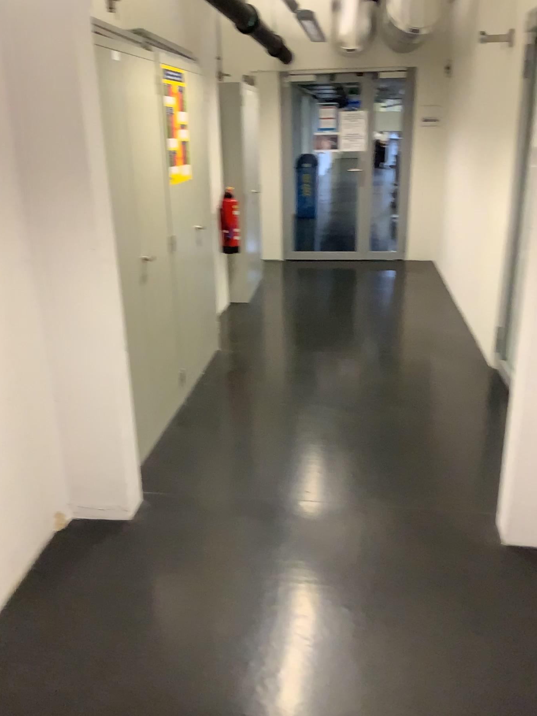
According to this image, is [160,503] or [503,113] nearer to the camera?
[160,503]

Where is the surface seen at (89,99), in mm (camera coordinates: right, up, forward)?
(-608, 881, 2124)

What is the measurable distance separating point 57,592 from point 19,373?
797 mm

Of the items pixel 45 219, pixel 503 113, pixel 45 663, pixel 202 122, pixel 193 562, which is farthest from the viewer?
pixel 202 122

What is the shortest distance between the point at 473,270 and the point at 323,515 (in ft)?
8.64

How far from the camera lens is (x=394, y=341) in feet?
15.4

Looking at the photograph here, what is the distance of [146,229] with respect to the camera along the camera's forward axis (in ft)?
10.0

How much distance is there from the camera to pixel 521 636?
203 cm

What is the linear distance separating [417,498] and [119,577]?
129 cm

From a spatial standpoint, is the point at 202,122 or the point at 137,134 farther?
the point at 202,122

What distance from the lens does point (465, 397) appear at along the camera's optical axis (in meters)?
3.72

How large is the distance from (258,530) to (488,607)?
0.91 meters

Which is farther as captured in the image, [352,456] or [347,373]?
[347,373]

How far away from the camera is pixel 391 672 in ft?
6.28

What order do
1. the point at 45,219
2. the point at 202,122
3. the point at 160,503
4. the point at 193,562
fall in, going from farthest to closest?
the point at 202,122 > the point at 160,503 > the point at 193,562 > the point at 45,219

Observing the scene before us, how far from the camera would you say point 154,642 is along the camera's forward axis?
2.05 meters

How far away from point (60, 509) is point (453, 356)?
2810mm

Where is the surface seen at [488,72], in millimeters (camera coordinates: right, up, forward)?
(1491, 1933, 4206)

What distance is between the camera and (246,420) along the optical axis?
11.5 ft

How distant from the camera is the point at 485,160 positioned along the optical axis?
432 centimetres

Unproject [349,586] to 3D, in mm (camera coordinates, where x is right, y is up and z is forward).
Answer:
(290, -813, 2254)

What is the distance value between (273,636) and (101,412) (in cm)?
106

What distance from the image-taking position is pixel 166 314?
3413mm
